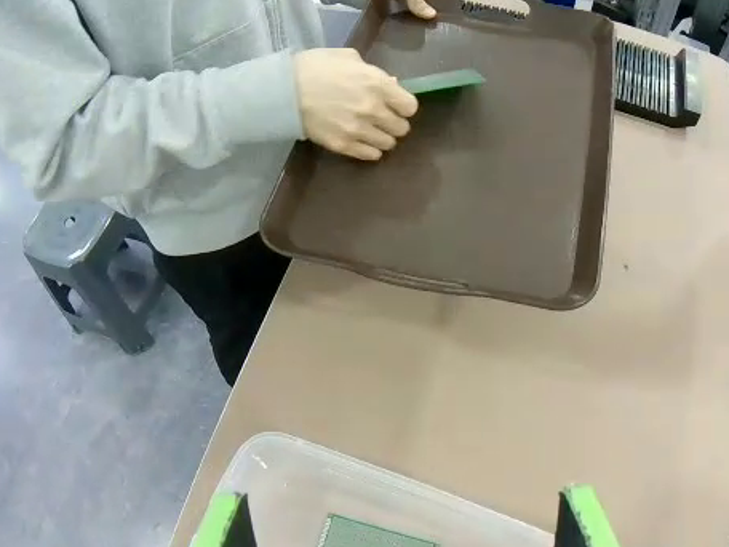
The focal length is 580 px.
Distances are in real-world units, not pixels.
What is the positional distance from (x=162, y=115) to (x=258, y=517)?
0.407 m

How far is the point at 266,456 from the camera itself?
51.9 cm

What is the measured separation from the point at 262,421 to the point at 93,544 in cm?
111.7

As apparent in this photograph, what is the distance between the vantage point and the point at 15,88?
0.429 meters

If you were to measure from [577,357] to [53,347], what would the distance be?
163.2 centimetres

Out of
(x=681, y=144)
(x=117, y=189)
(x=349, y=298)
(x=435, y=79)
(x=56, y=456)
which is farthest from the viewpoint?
(x=56, y=456)

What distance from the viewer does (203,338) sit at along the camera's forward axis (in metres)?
1.644

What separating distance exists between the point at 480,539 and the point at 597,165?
15.21 inches

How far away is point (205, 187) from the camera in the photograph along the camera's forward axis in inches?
25.61

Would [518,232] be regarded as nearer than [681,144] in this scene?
Yes

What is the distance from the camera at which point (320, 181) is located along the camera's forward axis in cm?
55.9

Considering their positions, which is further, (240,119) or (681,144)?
(681,144)

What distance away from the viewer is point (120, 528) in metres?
1.357

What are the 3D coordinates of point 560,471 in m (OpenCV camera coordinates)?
(0.207, 0.208, 0.562)

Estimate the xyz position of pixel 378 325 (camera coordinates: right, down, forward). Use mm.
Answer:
(15, 60, 665)

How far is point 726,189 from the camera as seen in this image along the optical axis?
2.447 feet

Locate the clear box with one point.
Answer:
(421, 491)

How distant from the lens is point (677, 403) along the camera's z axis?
588 millimetres
